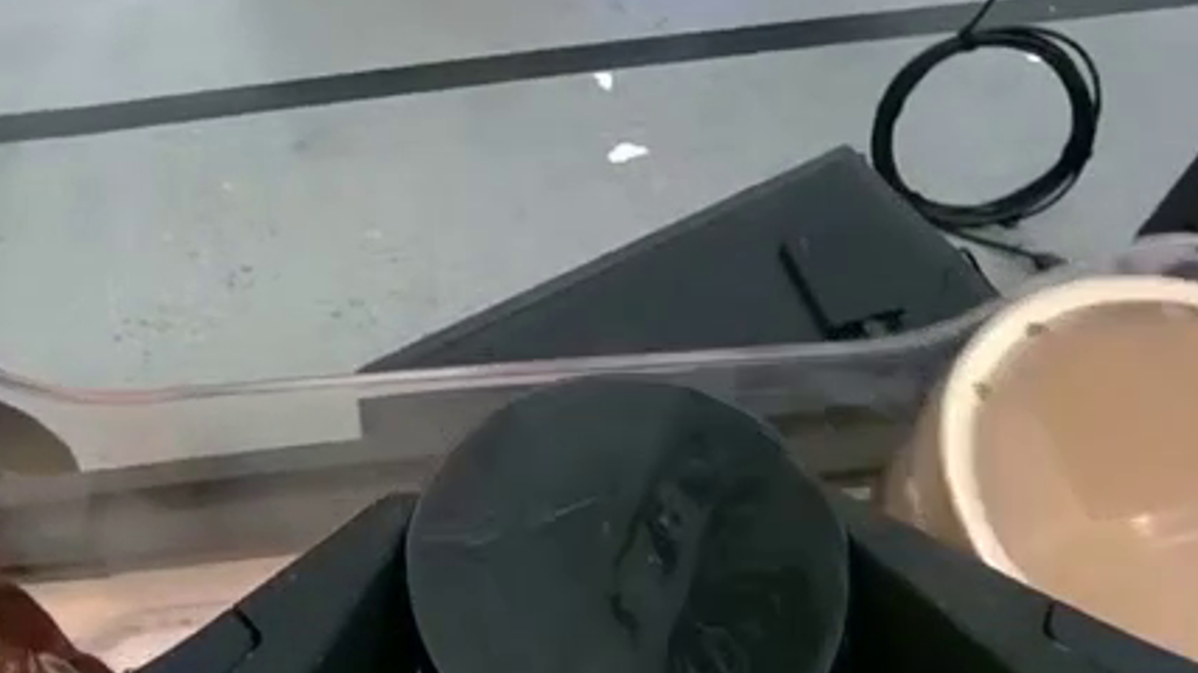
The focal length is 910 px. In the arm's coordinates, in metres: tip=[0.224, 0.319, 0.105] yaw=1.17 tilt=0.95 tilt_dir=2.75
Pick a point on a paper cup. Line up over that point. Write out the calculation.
Paper cup: at (1185, 455)
Going straight down, the gripper lands at: (602, 521)
Gap right in the picture ≈ 0.063 m
Gap up in the picture ≈ 0.002 m
Picture right, in the arm's axes = (cos(yaw), sin(yaw)) = (cos(1.17), sin(1.17)) = (0.390, 0.921)
Picture up, in the arm's axes = (-sin(yaw), cos(yaw)) = (-0.921, 0.390)
Move = gap right * picture right + gap up * picture up = 0.063 * (0.390, 0.921) + 0.002 * (-0.921, 0.390) = (0.023, 0.059) m
New position = tip + move = (0.224, 0.319) + (0.023, 0.059) = (0.247, 0.378) m
Distance to move = sqrt(0.023^2 + 0.059^2) = 0.063 m
Already lined up (within 0.02 m)? 0.063 >= 0.02, so no
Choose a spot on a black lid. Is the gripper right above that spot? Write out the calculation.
Black lid: at (627, 584)
Going straight down, the gripper lands at: (602, 521)
Gap right in the picture ≈ 0.000 m
Gap up in the picture ≈ -0.014 m
Picture right, in the arm's axes = (cos(yaw), sin(yaw)) = (cos(1.17), sin(1.17)) = (0.390, 0.921)
Picture up, in the arm's axes = (-sin(yaw), cos(yaw)) = (-0.921, 0.390)
Move = gap right * picture right + gap up * picture up = 0.000 * (0.390, 0.921) + (-0.014) * (-0.921, 0.390) = (0.013, -0.005) m
New position = tip + move = (0.224, 0.319) + (0.013, -0.005) = (0.237, 0.314) m
Distance to move = sqrt(0.013^2 + (-0.005)^2) = 0.014 m
Lined up (within 0.02 m)? 0.014 < 0.02, so yes
